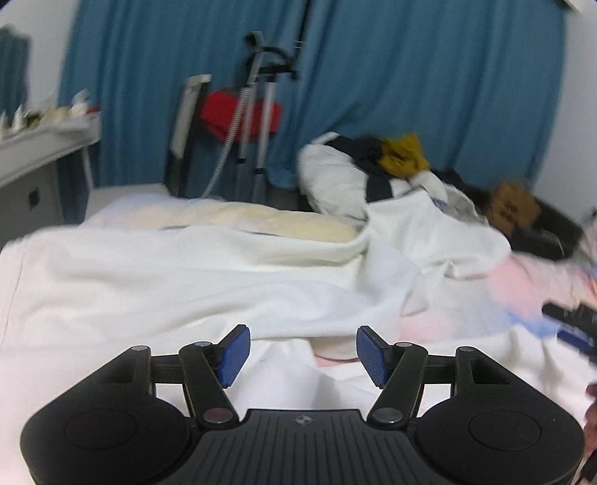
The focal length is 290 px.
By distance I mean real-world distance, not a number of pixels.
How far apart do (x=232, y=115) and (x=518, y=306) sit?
1294 millimetres

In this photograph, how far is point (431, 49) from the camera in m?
1.202

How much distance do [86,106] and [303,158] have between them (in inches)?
48.72

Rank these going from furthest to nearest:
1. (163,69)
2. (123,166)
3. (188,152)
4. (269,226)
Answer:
(123,166) > (163,69) > (188,152) > (269,226)

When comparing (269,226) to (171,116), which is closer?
(269,226)

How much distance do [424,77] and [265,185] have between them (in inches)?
41.75

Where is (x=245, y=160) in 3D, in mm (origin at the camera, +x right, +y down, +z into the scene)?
(-267, -416, 1403)

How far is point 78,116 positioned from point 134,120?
340 millimetres

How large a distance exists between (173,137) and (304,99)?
2.206ft

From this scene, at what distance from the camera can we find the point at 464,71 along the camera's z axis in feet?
4.094

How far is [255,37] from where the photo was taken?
97.2 centimetres

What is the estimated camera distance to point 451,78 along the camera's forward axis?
1276 mm

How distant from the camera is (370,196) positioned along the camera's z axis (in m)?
1.064

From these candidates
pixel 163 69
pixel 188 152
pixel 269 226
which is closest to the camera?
pixel 269 226

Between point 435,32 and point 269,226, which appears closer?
point 269,226

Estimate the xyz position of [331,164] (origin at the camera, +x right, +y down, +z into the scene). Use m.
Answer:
(0.136, -0.323, 1.163)

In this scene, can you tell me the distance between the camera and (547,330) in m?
0.403

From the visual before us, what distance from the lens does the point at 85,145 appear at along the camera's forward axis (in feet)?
3.629

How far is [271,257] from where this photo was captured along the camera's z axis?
36.1 centimetres

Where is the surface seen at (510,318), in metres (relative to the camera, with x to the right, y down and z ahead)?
(0.382, 0.129, 0.405)

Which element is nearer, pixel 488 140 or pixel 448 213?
pixel 448 213

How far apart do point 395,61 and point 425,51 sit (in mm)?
202

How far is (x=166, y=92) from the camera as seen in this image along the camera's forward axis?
1.266m
